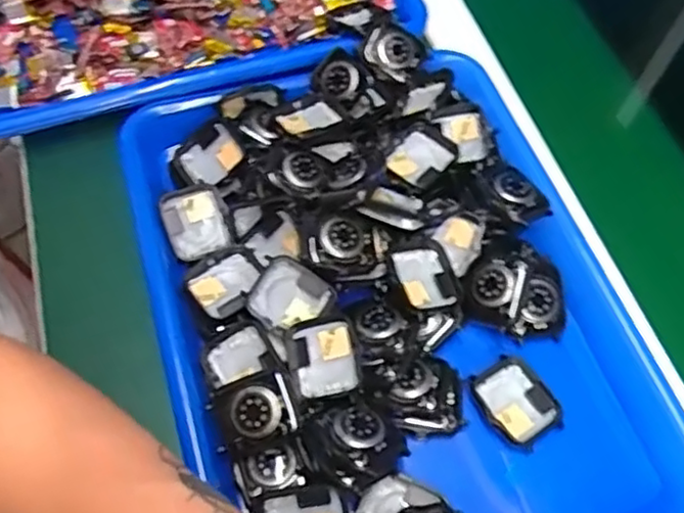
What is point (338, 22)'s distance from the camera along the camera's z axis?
1.566ft

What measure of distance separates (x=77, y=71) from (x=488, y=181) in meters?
0.28

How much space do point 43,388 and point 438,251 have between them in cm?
21.5

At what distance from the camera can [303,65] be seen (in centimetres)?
45.5

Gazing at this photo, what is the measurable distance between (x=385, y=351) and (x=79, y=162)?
10.18 inches

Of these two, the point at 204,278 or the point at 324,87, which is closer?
the point at 204,278

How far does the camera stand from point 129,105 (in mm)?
434

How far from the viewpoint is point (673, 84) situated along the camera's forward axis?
1288mm

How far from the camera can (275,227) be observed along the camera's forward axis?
0.39 metres

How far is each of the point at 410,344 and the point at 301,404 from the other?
64mm

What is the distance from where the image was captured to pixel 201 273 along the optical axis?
384 mm

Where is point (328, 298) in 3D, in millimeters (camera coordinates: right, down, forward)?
(-7, 23, 374)

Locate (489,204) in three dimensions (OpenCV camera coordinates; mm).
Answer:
(87, -30, 401)

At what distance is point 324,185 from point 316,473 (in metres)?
0.16

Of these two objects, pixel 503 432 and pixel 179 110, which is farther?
pixel 179 110

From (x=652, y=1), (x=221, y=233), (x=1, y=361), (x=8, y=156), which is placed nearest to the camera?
(x=1, y=361)

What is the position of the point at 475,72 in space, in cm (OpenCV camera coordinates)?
(9.1, -12.6, 46.3)

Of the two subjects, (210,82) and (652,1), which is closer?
(210,82)

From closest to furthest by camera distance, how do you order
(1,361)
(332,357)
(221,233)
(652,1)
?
(1,361) < (332,357) < (221,233) < (652,1)

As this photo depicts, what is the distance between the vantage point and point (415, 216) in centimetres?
38.4

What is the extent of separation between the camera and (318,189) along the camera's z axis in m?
0.40

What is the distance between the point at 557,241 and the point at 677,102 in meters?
1.07

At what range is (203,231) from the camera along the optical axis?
41.2 cm
